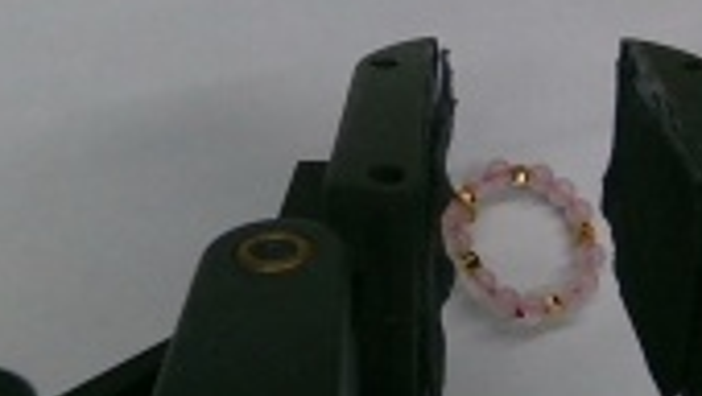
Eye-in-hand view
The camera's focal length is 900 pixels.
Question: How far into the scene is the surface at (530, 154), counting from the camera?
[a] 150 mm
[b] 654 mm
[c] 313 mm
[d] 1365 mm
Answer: a

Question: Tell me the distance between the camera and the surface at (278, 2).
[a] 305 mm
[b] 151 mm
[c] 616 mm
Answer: b

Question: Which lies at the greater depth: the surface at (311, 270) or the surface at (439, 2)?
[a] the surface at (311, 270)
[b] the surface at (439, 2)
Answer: b

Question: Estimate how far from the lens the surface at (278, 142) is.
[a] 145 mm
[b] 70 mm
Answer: a

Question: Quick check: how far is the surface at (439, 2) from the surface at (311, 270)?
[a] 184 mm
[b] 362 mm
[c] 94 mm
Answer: c

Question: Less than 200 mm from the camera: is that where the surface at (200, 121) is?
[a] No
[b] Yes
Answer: b

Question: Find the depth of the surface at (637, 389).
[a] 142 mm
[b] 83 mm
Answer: a

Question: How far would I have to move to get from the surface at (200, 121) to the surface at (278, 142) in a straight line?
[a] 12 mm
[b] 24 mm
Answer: a

